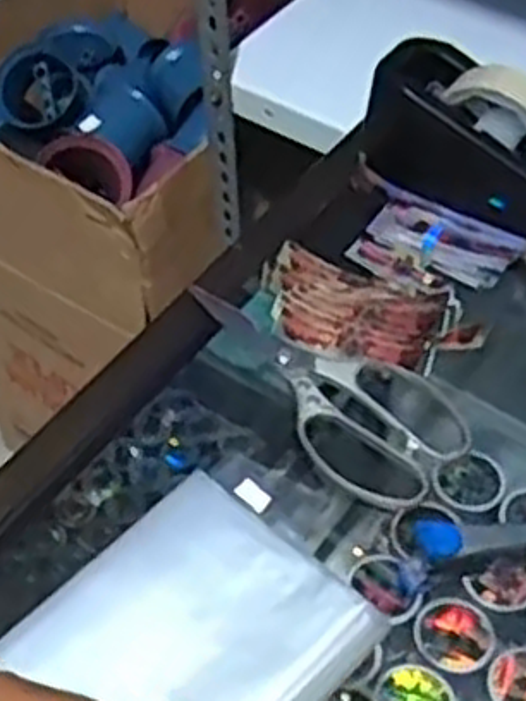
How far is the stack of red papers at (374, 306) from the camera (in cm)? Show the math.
Endpoints: (263, 280), (482, 346)
Actual size ≈ 14.5 cm
Size in pixels = sqrt((482 - 263)^2 + (346 - 280)^2) = 229 px
Focal length ≈ 1090 px
Distance from the camera = focal length * actual size / size in pixels = 1090 * 14.5 / 229 = 69.0 cm
